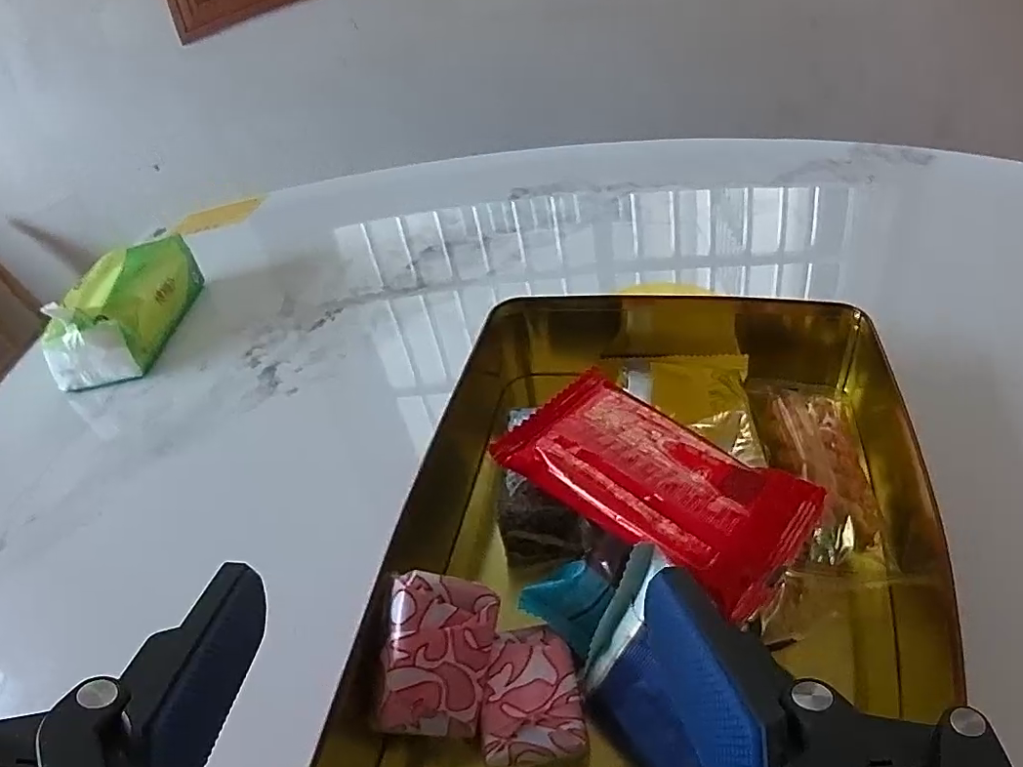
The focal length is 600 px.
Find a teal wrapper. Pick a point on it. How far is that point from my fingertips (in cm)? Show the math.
Where the fingertips would meet: pixel (449, 567), depth ≈ 13.1 cm
Teal wrapper: pixel (562, 604), depth ≈ 18.2 cm
Forward = object depth - fingertip depth = 18.2 - 13.1 = 5.1 cm
Right of the fingertips ≈ 3.6 cm
Down from the fingertips ≈ 2.7 cm
Total distance = sqrt(forward^2 + right^2 + down^2) = sqrt(5.1^2 + 3.6^2 + 2.7^2) = 6.8 cm
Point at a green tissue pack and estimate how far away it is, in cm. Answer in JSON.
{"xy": [128, 316], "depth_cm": 40.5}
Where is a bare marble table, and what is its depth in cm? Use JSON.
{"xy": [138, 492], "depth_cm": 31.9}
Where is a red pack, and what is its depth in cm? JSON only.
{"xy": [655, 477], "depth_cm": 19.1}
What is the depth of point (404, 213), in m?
0.517
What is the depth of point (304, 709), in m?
0.206
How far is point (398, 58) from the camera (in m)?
0.993
